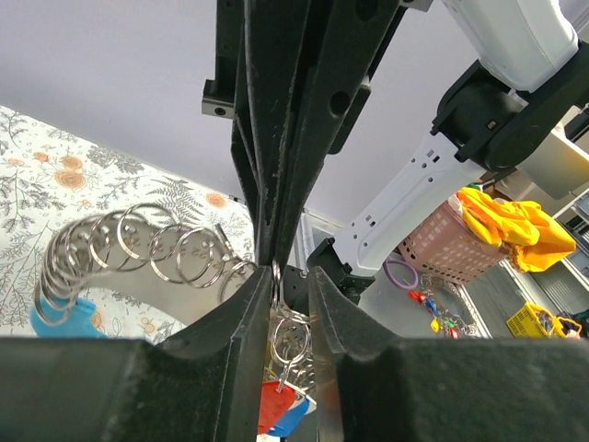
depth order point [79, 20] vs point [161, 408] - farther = Point [79, 20].
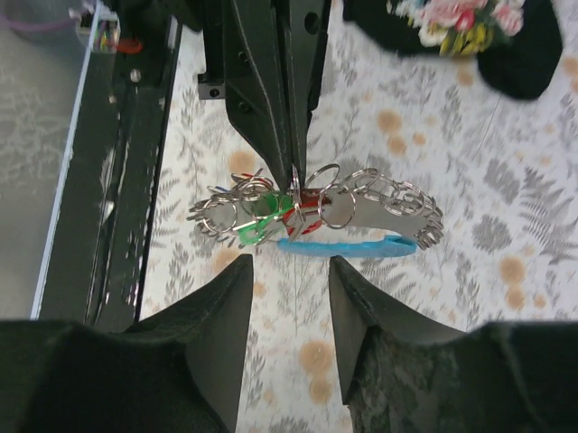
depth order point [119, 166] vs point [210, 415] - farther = Point [119, 166].
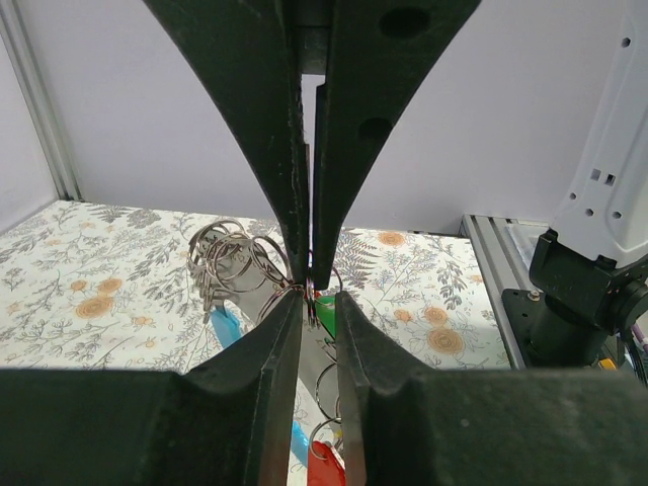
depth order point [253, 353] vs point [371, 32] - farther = Point [253, 353].
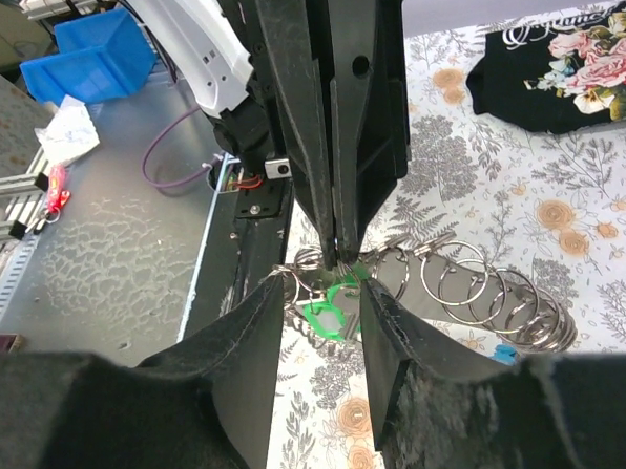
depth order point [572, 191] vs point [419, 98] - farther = Point [419, 98].
